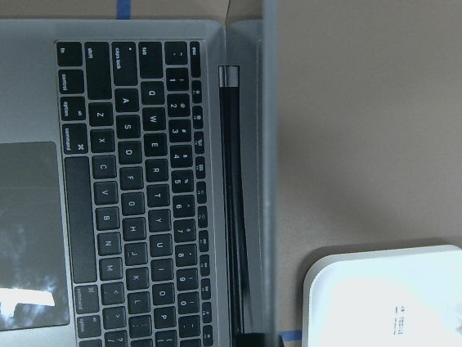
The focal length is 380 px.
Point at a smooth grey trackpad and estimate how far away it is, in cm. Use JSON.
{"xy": [18, 279], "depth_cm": 28.5}
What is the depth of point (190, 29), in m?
0.283
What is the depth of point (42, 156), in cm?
27.5
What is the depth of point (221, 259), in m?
0.312
